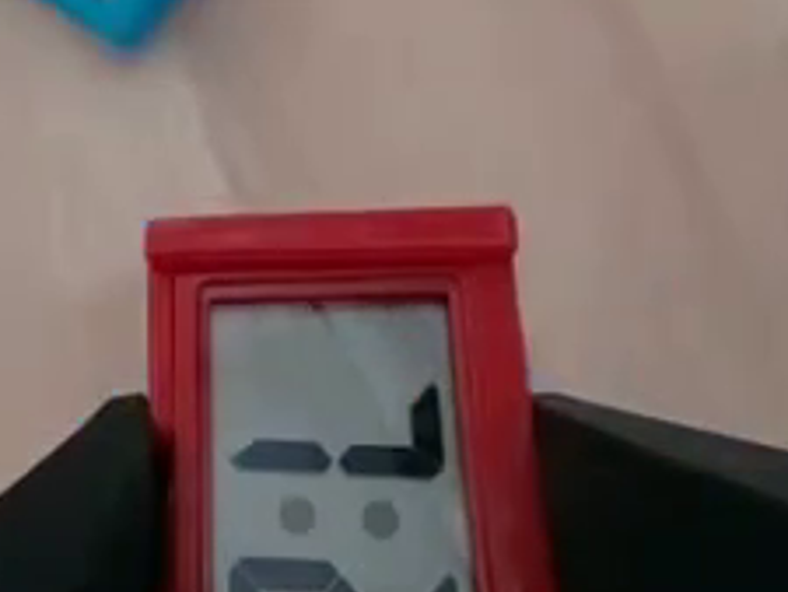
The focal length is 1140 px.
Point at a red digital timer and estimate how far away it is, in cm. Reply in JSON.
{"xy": [337, 551], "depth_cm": 9.3}
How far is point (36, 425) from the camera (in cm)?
24.5
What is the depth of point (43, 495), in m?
0.081
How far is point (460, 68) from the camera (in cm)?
24.7
